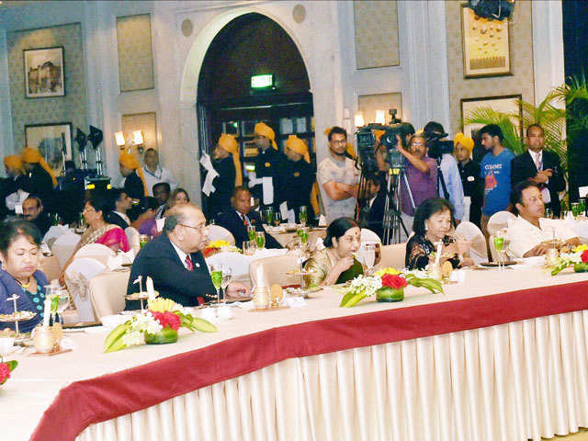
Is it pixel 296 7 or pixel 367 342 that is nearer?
pixel 367 342

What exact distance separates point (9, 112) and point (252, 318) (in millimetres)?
12217

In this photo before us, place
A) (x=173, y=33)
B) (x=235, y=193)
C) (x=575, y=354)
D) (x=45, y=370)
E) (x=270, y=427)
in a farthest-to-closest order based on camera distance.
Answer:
(x=173, y=33) → (x=235, y=193) → (x=575, y=354) → (x=270, y=427) → (x=45, y=370)

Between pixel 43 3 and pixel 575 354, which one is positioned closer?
pixel 575 354

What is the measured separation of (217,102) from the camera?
14242mm

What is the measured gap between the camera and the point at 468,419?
438 centimetres

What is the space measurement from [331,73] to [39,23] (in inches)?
200

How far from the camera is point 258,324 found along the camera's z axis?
3.99m

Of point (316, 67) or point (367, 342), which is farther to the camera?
point (316, 67)

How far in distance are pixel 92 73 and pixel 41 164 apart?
71.5 inches

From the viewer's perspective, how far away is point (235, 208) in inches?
347

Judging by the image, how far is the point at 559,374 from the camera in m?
4.63

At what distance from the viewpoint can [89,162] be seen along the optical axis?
14633 mm

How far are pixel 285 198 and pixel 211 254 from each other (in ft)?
12.5

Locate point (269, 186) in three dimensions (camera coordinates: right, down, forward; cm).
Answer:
(-26, -36, 1093)

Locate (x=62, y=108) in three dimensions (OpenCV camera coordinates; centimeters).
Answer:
(-345, -166, 1497)

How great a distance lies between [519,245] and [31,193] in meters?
8.21

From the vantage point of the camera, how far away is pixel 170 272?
187 inches

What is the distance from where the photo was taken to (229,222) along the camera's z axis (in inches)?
342

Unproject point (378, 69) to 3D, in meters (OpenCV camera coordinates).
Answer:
(1.03, -1.82, 12.16)

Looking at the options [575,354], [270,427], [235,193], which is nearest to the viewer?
[270,427]

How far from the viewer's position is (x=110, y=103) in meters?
14.4

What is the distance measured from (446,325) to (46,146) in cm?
1181
